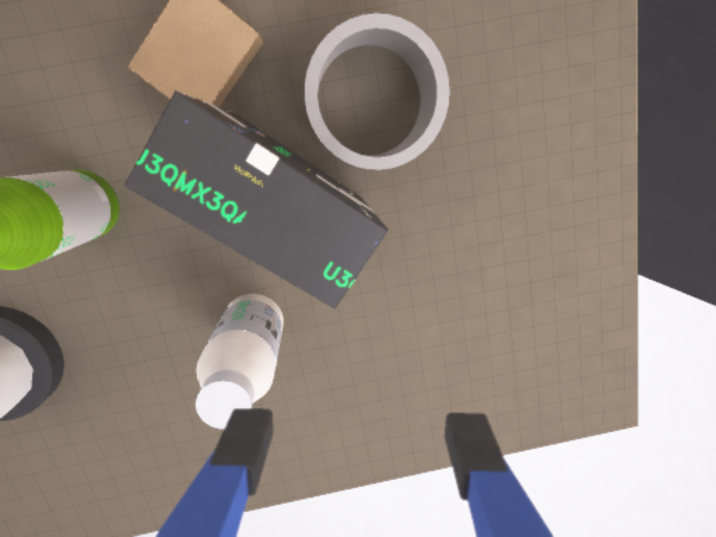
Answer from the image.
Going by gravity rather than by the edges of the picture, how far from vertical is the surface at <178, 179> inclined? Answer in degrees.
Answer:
90
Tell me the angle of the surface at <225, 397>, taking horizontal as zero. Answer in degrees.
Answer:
0
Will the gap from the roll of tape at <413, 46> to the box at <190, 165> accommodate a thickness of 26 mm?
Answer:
nope
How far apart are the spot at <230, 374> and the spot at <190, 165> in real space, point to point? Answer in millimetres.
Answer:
119
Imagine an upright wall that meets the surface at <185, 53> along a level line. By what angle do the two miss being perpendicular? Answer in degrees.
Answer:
0
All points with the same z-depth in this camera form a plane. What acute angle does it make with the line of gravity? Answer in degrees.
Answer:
74
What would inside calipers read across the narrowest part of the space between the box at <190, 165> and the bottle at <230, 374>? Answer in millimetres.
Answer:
61
